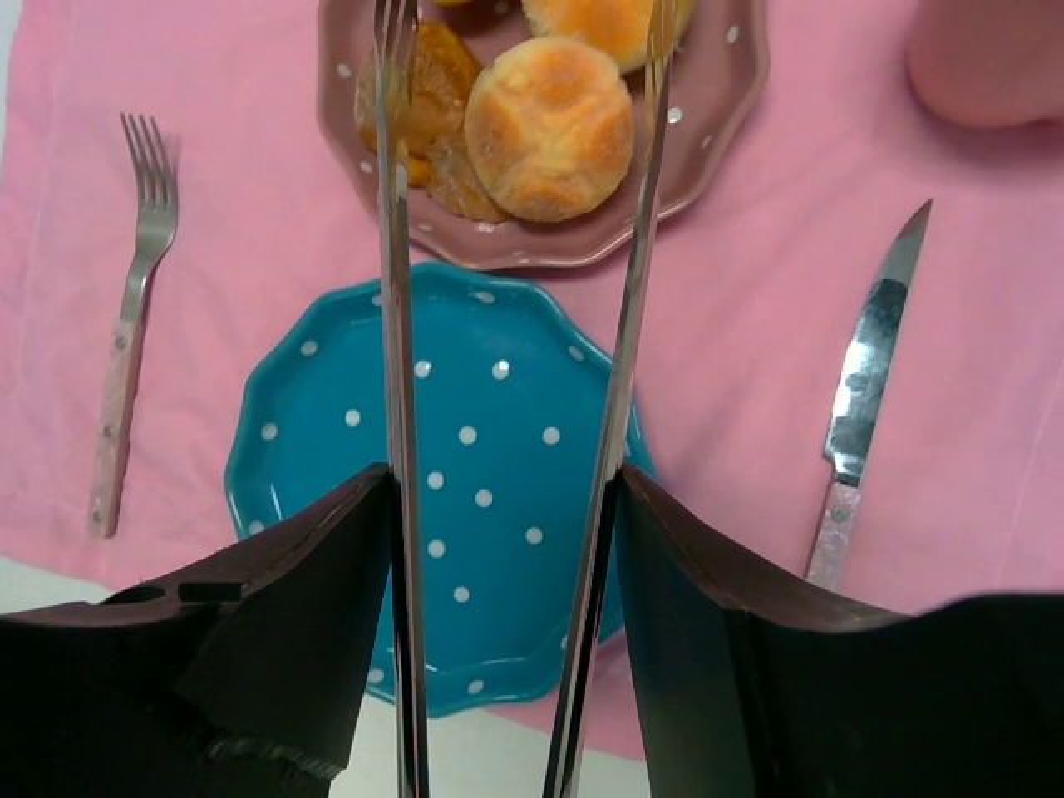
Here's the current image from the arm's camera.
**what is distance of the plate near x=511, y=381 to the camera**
11in.

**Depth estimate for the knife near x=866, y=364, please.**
Close to 10in.

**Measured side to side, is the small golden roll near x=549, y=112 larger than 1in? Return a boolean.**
True

